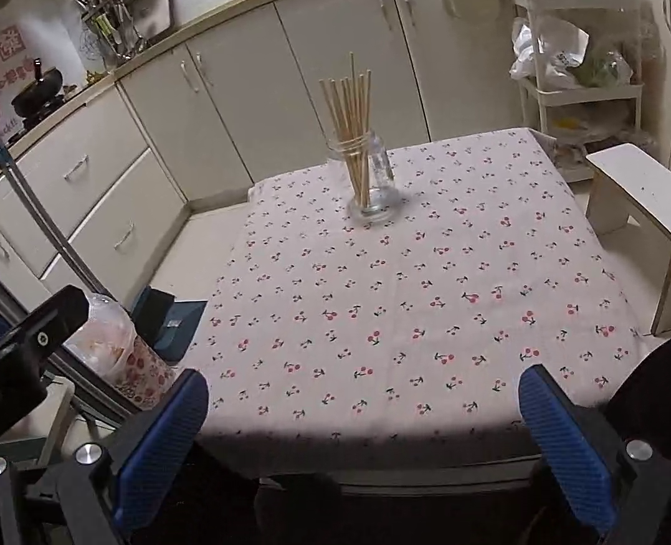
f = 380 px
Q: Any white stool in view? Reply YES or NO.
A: YES
